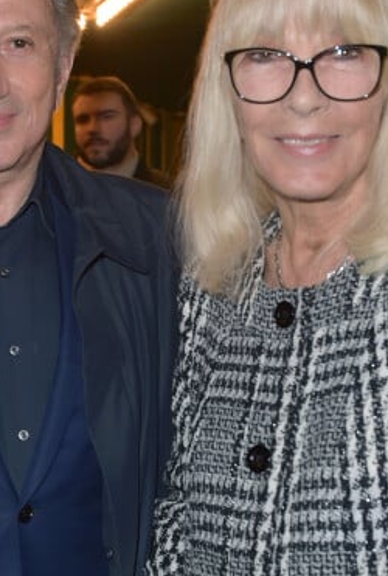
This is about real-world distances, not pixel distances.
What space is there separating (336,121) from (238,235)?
0.27 meters

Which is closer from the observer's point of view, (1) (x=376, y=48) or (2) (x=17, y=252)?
(1) (x=376, y=48)

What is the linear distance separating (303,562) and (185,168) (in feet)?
2.12

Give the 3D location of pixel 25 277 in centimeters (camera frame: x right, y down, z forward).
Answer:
(-26, -2, 181)

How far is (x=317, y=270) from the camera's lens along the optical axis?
1.56 meters

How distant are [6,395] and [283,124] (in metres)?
0.57

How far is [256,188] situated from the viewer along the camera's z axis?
68.2 inches

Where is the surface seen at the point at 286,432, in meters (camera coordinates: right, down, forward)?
(0.11, 0.18, 1.45)

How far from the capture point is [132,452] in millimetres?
1741

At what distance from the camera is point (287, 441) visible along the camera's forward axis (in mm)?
1445

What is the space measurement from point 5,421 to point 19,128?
1.44ft

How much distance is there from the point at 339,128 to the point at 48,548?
72 cm

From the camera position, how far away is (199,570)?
153cm

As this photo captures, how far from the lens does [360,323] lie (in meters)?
1.44

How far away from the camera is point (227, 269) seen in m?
1.69

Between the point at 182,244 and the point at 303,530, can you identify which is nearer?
the point at 303,530

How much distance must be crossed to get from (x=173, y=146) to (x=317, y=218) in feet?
54.8

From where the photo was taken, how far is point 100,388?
1722 millimetres

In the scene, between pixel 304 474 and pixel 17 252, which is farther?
pixel 17 252

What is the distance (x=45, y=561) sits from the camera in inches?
66.2

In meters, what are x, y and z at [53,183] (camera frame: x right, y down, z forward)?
(-0.23, -0.17, 1.95)
